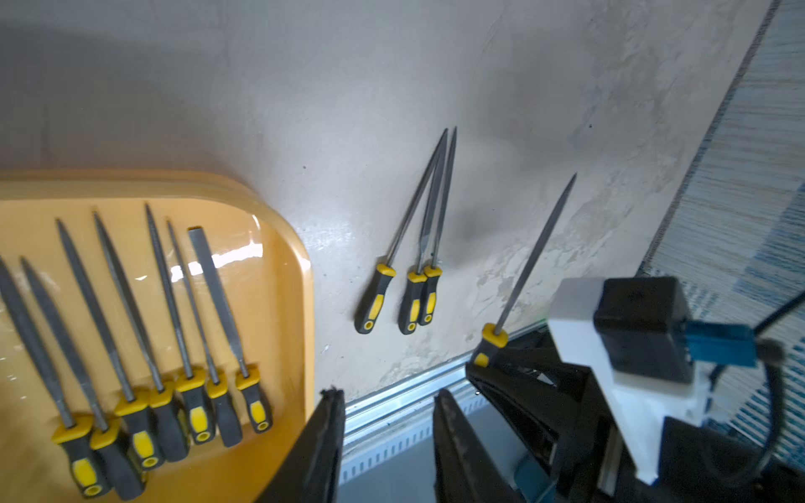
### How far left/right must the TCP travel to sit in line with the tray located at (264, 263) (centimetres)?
left by 8.7 cm

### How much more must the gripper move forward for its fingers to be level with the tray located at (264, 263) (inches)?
about 4.1 in

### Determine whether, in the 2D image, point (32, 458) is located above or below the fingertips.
below

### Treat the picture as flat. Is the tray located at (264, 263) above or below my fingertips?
above

